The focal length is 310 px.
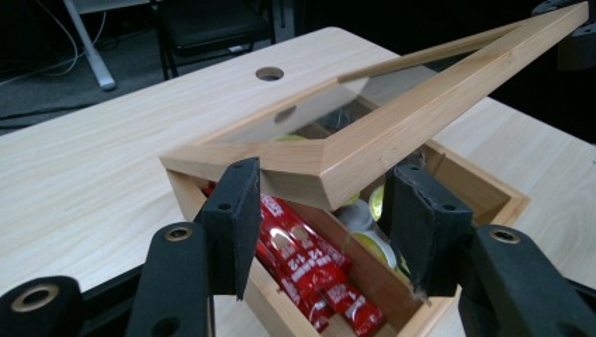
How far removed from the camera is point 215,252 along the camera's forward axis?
7.3cm

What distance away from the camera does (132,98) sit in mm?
465

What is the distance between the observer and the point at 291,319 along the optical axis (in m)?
0.189

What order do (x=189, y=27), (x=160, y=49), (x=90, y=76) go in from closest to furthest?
(x=189, y=27) < (x=160, y=49) < (x=90, y=76)

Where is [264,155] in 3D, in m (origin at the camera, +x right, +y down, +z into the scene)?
(-0.016, -0.006, 0.144)

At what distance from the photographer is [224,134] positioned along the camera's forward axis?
1.002 ft

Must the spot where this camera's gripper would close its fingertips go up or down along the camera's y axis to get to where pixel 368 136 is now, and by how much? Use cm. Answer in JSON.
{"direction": "up", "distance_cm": 1.9}

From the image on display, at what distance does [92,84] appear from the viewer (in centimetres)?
157.7

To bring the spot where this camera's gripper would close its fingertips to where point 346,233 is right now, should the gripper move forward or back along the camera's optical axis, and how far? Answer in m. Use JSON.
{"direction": "forward", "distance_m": 0.121}

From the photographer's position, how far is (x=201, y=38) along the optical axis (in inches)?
43.58

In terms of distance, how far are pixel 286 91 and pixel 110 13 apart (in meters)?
2.086

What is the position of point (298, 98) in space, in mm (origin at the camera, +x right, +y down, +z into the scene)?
(1, -81, 354)

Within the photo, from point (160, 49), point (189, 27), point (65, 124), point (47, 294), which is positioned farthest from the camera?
point (160, 49)

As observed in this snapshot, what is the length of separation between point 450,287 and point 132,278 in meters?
0.075

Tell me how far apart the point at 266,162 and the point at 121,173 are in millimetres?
303

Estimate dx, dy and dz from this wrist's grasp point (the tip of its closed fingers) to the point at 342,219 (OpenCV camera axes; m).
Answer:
(0.030, 0.038, 0.160)

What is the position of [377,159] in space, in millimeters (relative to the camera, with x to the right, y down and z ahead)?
(28, -3, 107)

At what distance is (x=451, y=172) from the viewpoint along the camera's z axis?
30.0 cm

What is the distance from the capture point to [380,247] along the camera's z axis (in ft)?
0.799

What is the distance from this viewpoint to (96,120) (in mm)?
426

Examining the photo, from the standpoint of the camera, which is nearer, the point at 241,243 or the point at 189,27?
the point at 241,243

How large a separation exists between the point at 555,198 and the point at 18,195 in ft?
2.018

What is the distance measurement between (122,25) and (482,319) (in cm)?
253.6

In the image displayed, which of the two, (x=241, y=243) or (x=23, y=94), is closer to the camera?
(x=241, y=243)

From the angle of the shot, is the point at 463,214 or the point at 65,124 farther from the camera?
the point at 65,124

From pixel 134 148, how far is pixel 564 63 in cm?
42.9

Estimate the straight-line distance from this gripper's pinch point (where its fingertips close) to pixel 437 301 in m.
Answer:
0.145
